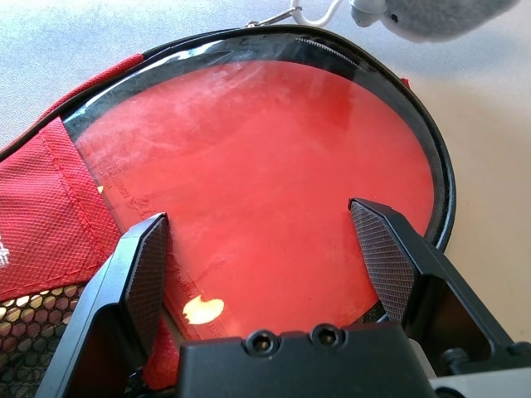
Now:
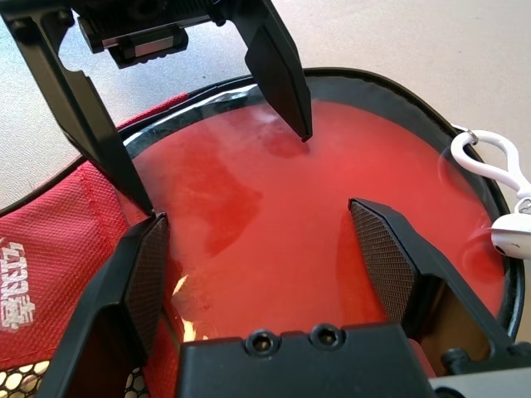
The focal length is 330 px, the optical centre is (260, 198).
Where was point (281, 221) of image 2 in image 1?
[235, 160]
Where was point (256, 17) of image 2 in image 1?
out of view
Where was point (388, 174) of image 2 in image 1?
[333, 111]
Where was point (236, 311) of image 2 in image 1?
[198, 240]
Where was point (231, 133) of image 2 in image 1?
[184, 88]
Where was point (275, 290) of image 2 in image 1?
[233, 219]
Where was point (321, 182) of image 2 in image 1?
[271, 123]
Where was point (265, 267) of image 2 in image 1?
[222, 200]
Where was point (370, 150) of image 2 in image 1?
[315, 92]
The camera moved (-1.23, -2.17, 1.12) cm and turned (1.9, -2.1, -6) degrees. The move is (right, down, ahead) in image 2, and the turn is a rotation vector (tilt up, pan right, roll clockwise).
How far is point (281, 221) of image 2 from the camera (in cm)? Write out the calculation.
Same point in image 1: (235, 160)
Lens distortion: small
Without the rotation = (235, 160) rotated by (-1.9, 2.1, 6) degrees = (251, 169)
Parallax in y = 169 − 221 = -52 px
Pixels from centre = 169 − 198 = -29 px
Depth = (focal length × move down − pixels from centre × move ahead) ÷ parallax = (330 × (-2.17) − (-29) × 1.12) ÷ (-52) = (-716.1 − (-32.48)) ÷ (-52) = -683.62 ÷ (-52) = 13.1 cm
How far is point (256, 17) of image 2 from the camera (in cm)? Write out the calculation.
Same point in image 1: out of view, so can't triangulate
Depth by eye ≈ 14.5 cm
